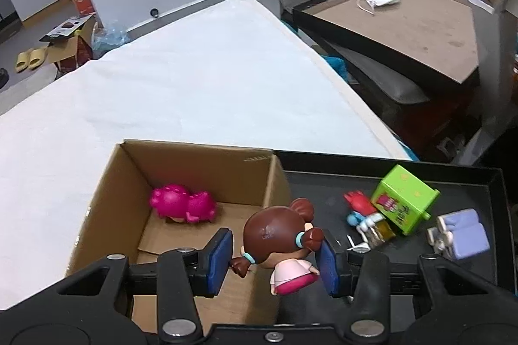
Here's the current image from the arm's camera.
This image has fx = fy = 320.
When passing the green cube at (402, 198) over to the pink toy at (173, 201), does the object travel rightward in the photo?
1: yes 2: no

2

If some code reports x(the pink toy at (173, 201)) < x(the green cube at (402, 198)) for this photo, which way across the image, left or right, does its x-axis run?
1: left 2: right

2

